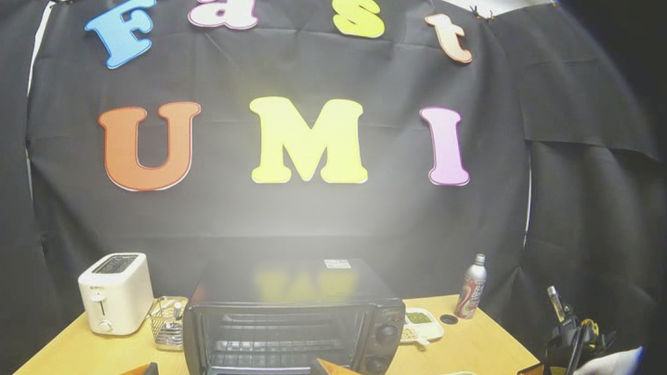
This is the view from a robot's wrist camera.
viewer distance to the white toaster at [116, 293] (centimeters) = 40.7
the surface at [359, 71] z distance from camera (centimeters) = 87.8
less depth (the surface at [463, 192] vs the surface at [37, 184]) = surface at [37, 184]
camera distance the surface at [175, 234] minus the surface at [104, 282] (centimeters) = 28.2
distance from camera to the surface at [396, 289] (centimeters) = 84.5
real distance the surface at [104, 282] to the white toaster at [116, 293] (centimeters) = 3.6
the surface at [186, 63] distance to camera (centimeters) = 72.0
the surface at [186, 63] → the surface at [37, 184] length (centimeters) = 60.5
